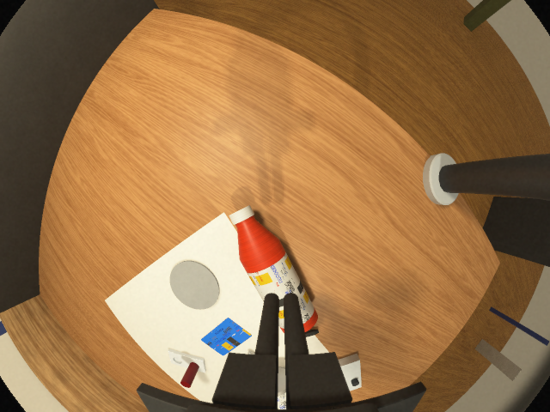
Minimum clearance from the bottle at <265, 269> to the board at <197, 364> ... 19.2 cm
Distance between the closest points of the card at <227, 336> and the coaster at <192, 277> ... 3.3 cm
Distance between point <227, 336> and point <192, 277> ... 12.5 cm
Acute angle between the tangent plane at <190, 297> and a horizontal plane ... 0°
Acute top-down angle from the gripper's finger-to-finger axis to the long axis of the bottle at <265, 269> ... 64°
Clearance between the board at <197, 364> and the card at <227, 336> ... 4.1 cm
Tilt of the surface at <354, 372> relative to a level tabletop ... 0°
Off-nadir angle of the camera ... 4°
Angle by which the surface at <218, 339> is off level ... 0°
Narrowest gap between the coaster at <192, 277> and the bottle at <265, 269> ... 6.3 cm
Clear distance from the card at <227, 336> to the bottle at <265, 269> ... 6.7 cm
